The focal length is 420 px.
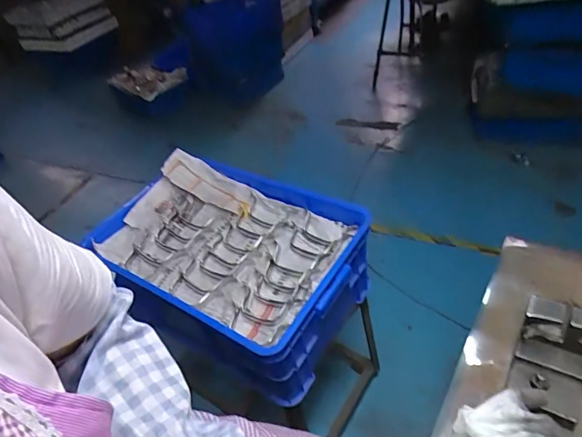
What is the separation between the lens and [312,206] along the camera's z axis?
872mm

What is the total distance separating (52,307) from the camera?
269mm

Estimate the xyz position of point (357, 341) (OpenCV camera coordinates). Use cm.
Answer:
(20.4, 37.8, 130.0)

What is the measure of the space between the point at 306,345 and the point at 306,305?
0.072 metres

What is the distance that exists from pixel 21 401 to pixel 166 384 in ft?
0.511

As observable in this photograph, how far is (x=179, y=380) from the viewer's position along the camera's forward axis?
1.209ft

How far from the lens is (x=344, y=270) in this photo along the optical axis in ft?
2.433

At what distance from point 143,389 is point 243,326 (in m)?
0.404

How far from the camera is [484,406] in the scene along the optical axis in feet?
1.217

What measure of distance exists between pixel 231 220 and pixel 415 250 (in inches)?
35.34

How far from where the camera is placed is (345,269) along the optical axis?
2.448 ft

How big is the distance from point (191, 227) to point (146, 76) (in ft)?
6.588

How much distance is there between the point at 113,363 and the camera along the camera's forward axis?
0.358m

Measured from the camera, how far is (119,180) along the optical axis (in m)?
2.364

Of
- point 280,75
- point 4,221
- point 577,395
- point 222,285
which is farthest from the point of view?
point 280,75

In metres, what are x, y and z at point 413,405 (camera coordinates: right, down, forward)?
(0.349, 0.531, 1.199)

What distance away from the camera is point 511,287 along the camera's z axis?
518 mm

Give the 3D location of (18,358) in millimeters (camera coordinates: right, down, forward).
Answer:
(-152, 77, 234)

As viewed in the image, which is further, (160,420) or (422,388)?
(422,388)

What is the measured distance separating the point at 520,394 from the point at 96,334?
373 millimetres

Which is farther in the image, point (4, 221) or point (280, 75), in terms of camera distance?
point (280, 75)

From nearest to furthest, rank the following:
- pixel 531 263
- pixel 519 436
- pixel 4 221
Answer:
pixel 4 221 < pixel 519 436 < pixel 531 263

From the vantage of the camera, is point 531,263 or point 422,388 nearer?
point 531,263
